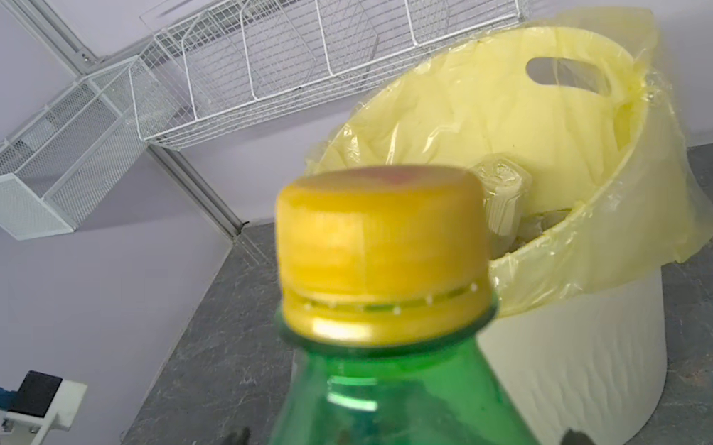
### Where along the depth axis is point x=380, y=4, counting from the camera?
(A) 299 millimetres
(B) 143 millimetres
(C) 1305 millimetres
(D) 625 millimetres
D

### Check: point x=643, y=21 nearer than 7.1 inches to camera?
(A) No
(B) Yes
A

